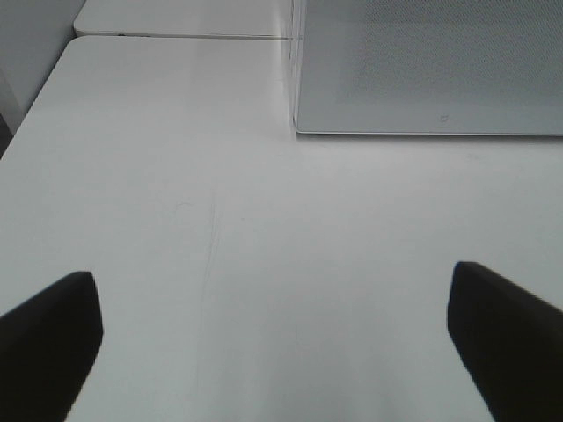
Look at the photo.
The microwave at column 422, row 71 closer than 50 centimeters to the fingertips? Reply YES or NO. YES
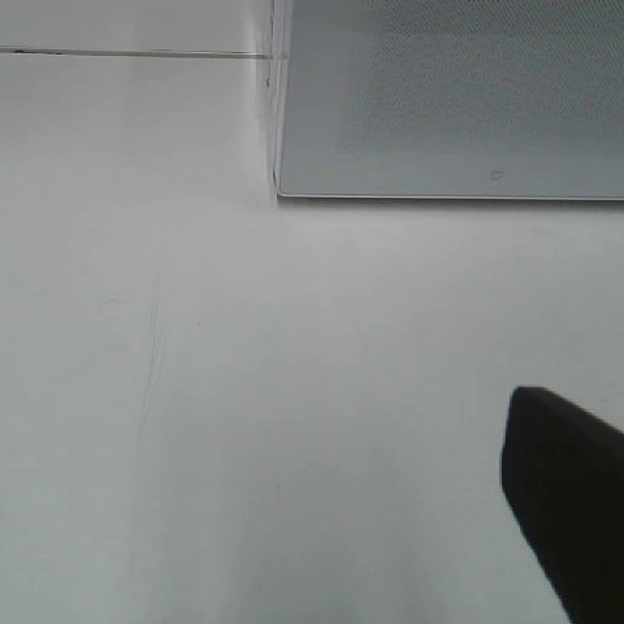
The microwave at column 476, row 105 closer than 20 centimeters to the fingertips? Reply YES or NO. NO
